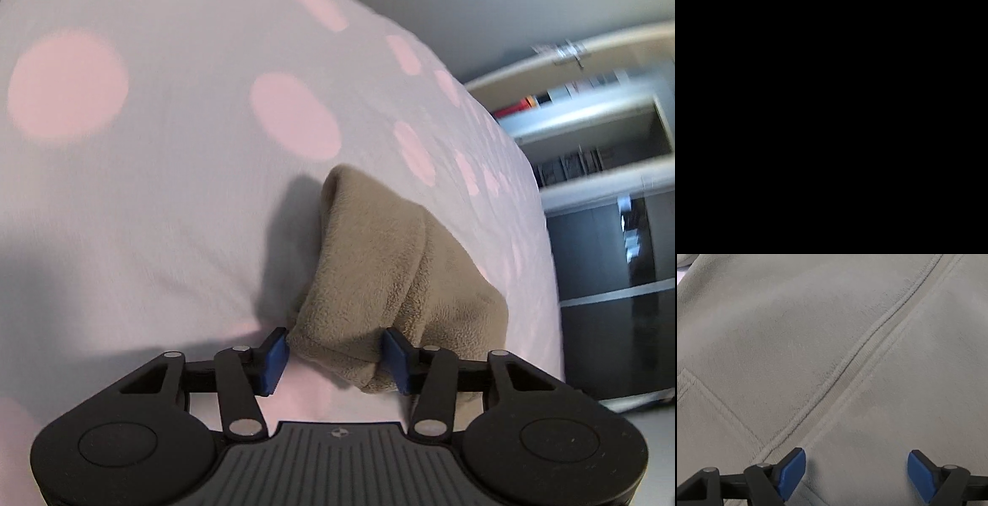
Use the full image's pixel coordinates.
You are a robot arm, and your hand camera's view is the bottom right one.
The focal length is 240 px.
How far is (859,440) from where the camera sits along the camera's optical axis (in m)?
0.185

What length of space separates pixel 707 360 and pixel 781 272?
120 mm

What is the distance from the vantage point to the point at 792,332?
0.222 m

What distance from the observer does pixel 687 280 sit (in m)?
0.259

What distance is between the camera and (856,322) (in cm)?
21.1

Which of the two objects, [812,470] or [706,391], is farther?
[706,391]

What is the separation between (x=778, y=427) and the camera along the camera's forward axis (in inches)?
7.81

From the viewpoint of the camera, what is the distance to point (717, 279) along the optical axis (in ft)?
0.868

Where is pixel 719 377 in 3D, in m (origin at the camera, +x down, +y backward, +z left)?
(-0.004, -0.222, 0.109)

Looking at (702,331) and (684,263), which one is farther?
(684,263)

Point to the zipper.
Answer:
(881, 330)

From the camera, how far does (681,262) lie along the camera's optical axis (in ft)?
1.087

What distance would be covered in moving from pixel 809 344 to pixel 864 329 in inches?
1.95

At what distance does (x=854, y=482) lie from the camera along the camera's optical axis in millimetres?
174

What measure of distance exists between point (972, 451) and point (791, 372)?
0.158 m

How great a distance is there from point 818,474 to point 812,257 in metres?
0.217

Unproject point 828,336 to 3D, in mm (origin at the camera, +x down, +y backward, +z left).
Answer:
(-38, -214, 3)

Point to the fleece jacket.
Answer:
(862,322)

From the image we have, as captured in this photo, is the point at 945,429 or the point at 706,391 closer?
the point at 945,429
